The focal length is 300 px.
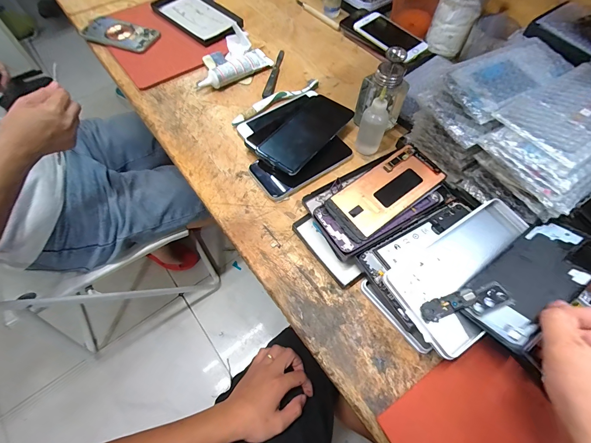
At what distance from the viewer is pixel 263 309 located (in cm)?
104.2

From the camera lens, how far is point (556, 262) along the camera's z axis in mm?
310

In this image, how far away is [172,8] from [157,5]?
27 millimetres

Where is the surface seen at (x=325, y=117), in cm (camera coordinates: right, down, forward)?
(4.6, -15.7, 44.8)

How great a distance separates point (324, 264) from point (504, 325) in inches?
7.58

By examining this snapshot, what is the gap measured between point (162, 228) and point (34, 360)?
2.217 ft

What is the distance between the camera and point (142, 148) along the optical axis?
2.414 ft

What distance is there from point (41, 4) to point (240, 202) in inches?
58.50

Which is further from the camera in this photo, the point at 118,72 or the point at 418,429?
the point at 118,72

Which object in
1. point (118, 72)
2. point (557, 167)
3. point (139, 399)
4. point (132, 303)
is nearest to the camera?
point (557, 167)

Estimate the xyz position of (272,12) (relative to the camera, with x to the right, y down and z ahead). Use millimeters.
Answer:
(-48, -433, 617)

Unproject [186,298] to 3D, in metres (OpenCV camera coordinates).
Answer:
(-0.370, 0.261, 1.011)

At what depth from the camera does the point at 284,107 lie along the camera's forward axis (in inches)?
19.04

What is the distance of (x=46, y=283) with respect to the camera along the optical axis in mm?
640

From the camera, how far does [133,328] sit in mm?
959

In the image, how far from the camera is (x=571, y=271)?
0.980 ft

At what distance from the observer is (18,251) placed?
1.672ft

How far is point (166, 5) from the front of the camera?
1.918 ft

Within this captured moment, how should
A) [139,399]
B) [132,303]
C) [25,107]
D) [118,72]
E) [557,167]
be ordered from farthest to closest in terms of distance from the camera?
1. [132,303]
2. [139,399]
3. [118,72]
4. [25,107]
5. [557,167]

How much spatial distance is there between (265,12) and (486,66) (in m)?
0.456

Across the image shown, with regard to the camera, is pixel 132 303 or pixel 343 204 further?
pixel 132 303

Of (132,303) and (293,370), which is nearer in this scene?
(293,370)

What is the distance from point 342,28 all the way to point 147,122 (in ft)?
1.349
